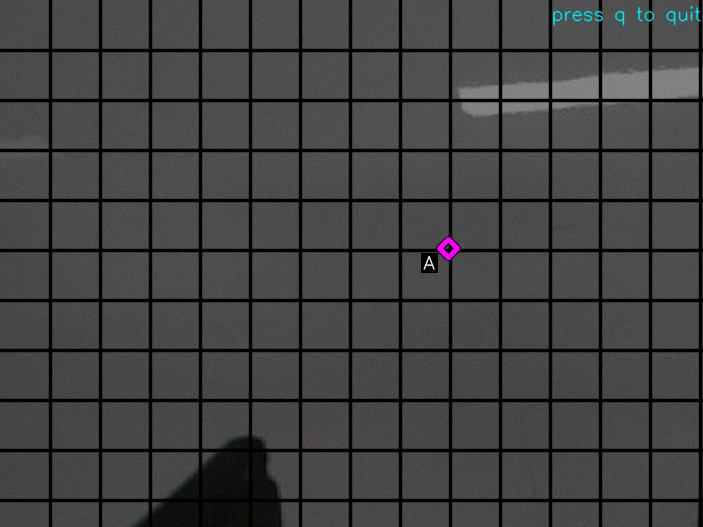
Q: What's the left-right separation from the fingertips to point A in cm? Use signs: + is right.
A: -1.6
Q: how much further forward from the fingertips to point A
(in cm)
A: 23.1
